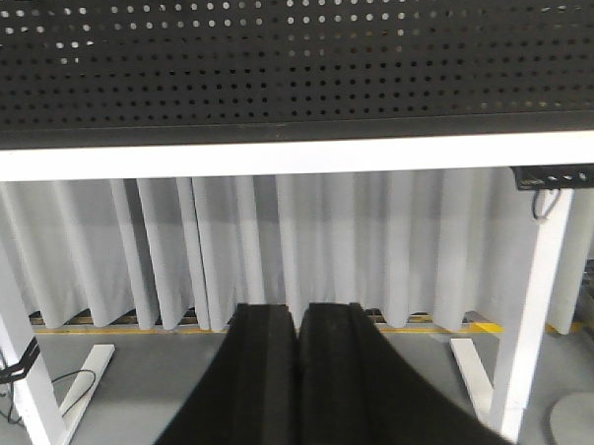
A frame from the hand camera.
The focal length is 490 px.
[request] How far off is pixel (x=1, y=279) from whoever took this picture (centimeters)?
[reply] 98.3 centimetres from the camera.
[request] Report the depth value at pixel (x=36, y=210). Give it in centimeters.
[reply] About 143.0 centimetres from the camera.
[request] Is pixel (x=320, y=387) nearer to the point the photo was taken from than pixel (x=333, y=204)?
[reply] Yes
[request] Depth reading at pixel (x=315, y=68) (centimeters)?
[reply] Its depth is about 51.6 centimetres.
[request] Estimate depth: pixel (x=491, y=259). Give it in centimeters.
[reply] It's about 147.3 centimetres away.
[request] Please report the distance between the lens and pixel (x=248, y=380). Give it in centimeters.
[reply] The depth is 8.5 centimetres.
[request] Please compute the straight-line distance between pixel (x=320, y=387) and pixel (x=491, y=259). Give it in centimeters.
[reply] Looks like 150.7 centimetres.
[request] I want to know how far pixel (x=333, y=204) is from pixel (x=315, y=68). Give it in centimeters.
[reply] About 85.7 centimetres, straight-line.
